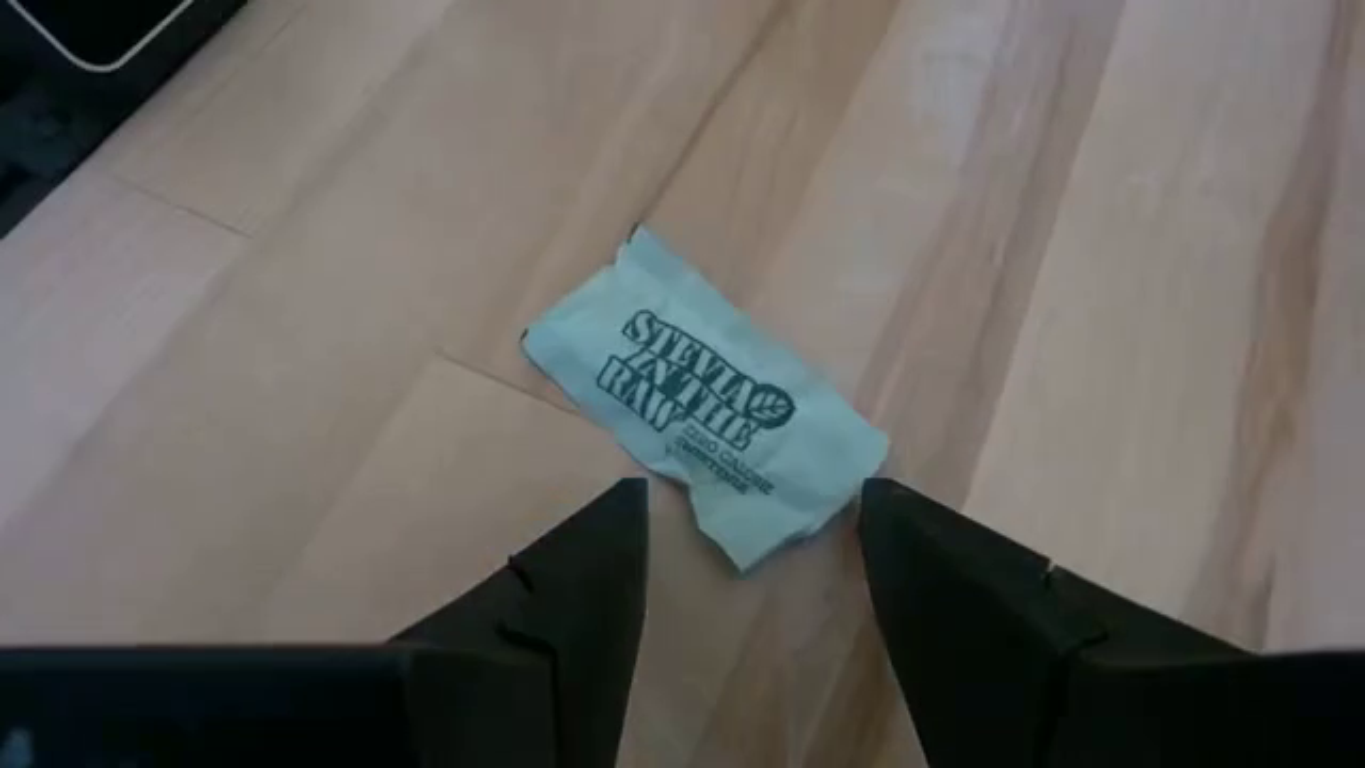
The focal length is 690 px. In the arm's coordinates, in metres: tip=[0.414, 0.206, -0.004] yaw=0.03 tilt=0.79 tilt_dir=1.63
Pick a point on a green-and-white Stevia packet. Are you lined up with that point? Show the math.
Green-and-white Stevia packet: pixel (704, 427)
Going straight down, the gripper lands at: (751, 502)
Offset right in the picture ≈ -0.008 m
Offset up in the picture ≈ 0.013 m
Picture right, in the arm's axes = (cos(yaw), sin(yaw)) = (cos(0.03), sin(0.03)) = (1.000, 0.030)
Picture up, in the arm's axes = (-sin(yaw), cos(yaw)) = (-0.030, 1.000)
Move = offset right · picture right + offset up · picture up = -0.008 · (1.000, 0.030) + 0.013 · (-0.030, 1.000) = (-0.008, 0.013) m
Target = tip + move = (0.414, 0.206) + (-0.008, 0.013) = (0.406, 0.219) m
Length of the move = √((-0.008)² + 0.013²) = 0.015 m
Lined up (within 0.02 m)? 0.015 < 0.02, so yes
